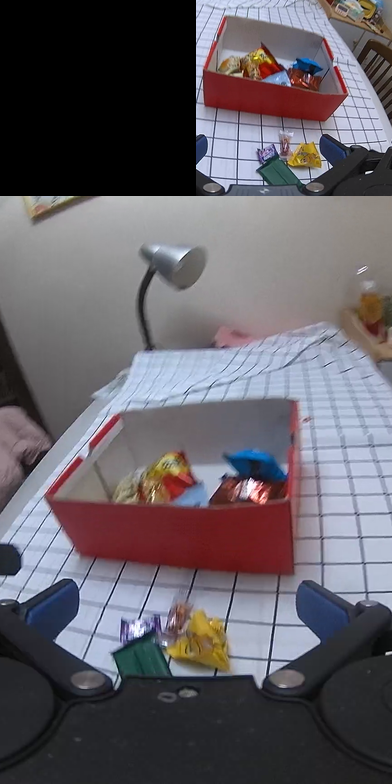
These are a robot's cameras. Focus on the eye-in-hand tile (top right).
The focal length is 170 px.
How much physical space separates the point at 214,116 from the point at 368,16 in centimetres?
122.4

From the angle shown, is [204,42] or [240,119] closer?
[240,119]

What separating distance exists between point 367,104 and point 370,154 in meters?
0.483

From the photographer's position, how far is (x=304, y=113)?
382 mm

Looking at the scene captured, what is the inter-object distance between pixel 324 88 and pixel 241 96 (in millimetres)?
217

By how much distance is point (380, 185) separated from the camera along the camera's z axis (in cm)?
6.0

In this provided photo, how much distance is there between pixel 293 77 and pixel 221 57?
0.204m

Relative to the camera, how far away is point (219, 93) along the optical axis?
0.302 metres

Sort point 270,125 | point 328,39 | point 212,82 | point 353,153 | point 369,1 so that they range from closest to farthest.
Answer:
1. point 353,153
2. point 212,82
3. point 270,125
4. point 328,39
5. point 369,1

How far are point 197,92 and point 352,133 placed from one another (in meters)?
0.393

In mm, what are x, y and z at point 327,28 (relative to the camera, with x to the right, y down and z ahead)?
(171, -331, 794)

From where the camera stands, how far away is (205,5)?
56.9 centimetres

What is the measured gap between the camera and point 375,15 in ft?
3.598

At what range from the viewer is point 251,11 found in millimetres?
658

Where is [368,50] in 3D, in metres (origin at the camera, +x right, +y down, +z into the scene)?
(0.466, -0.284, 0.983)

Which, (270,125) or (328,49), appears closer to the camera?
(270,125)

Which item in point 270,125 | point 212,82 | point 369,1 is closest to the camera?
point 212,82

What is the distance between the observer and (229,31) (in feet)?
1.372

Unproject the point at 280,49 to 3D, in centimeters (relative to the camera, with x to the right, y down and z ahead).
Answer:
(-3.7, -13.9, 48.8)

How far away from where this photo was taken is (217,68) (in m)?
0.390

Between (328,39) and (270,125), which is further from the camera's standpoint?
(328,39)

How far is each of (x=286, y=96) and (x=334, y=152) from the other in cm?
21.7

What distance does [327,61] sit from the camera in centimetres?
44.3
